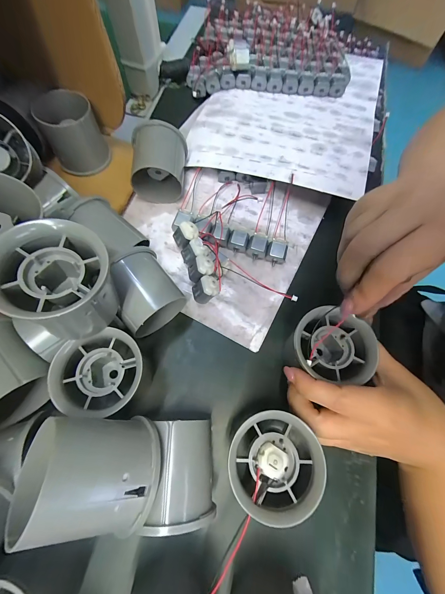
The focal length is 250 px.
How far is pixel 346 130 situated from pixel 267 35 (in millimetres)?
189

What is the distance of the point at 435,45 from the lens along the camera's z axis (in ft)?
4.93

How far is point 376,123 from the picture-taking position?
12.22 inches

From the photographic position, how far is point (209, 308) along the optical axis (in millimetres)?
230

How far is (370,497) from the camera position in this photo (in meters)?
0.18

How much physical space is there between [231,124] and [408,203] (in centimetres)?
23.9

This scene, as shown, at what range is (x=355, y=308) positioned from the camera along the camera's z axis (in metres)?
0.15

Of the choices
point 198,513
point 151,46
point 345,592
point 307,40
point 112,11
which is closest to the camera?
point 198,513

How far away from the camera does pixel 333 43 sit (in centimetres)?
33.7

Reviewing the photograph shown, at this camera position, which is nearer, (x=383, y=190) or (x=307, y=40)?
(x=383, y=190)

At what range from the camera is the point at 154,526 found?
127 mm

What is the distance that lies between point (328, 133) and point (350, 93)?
9.4cm

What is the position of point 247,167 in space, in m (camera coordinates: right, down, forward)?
(0.027, -0.139, 0.265)

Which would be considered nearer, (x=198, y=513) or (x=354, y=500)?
(x=198, y=513)

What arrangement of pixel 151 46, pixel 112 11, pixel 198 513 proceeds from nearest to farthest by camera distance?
pixel 198 513
pixel 112 11
pixel 151 46

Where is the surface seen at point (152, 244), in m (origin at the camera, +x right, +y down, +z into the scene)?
(-0.071, -0.053, 0.249)

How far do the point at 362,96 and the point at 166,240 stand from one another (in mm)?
321

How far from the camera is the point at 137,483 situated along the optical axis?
4.83 inches

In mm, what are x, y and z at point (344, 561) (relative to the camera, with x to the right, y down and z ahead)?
(84, 181, 169)

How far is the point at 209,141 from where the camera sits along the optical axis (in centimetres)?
28.0

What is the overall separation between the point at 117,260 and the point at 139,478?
137 mm

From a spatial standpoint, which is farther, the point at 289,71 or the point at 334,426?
the point at 289,71

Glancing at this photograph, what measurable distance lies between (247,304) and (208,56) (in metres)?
0.35
